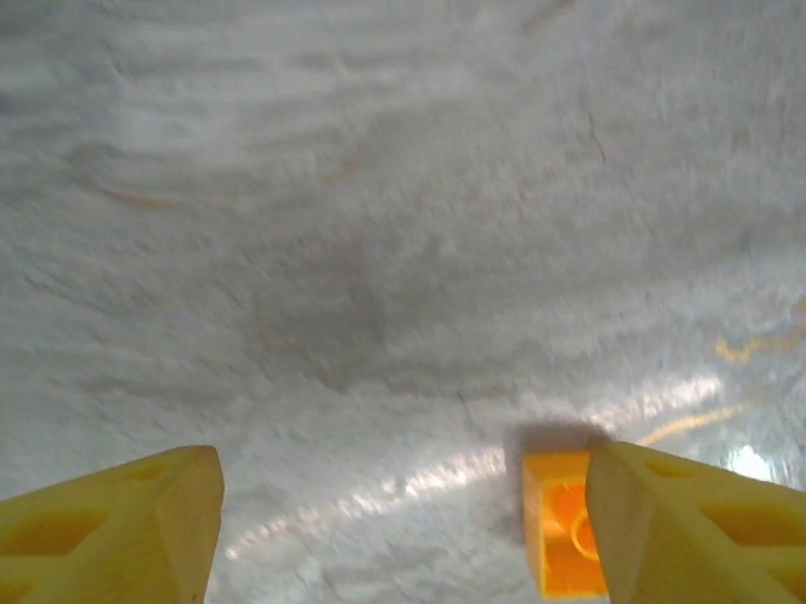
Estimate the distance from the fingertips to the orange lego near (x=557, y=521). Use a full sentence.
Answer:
The orange lego near (x=557, y=521) sits 7.5 cm from the gripper's fingertips.
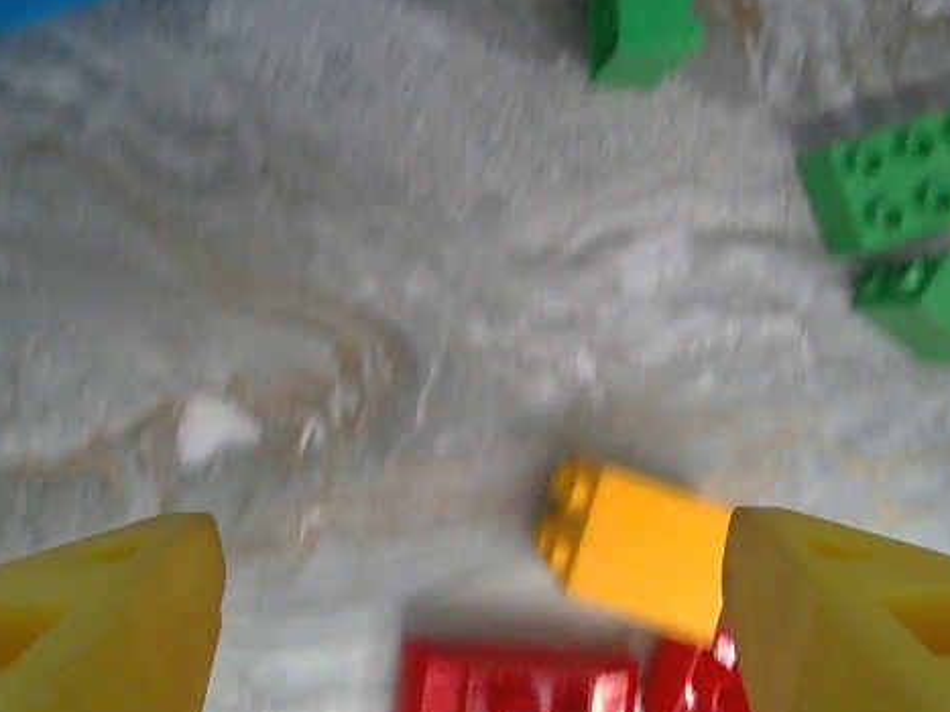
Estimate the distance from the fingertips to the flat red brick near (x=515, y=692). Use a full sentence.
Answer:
The flat red brick near (x=515, y=692) sits 12.8 cm from the gripper's fingertips.
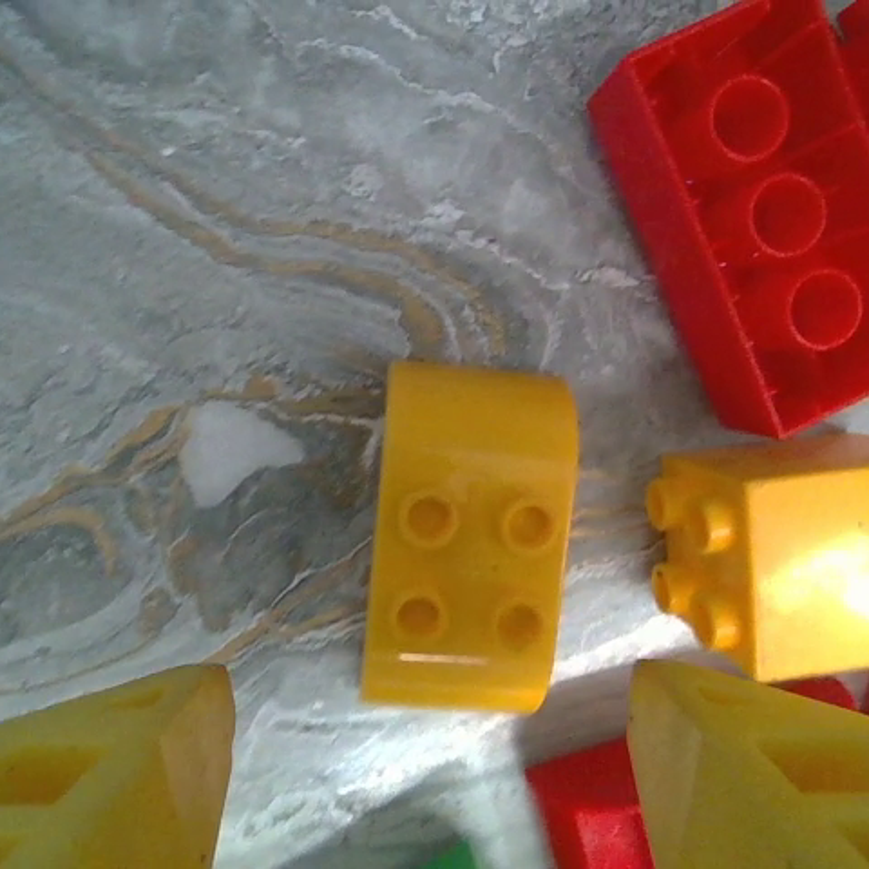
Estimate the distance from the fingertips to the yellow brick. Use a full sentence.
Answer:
The yellow brick sits 2.9 cm from the gripper's fingertips.
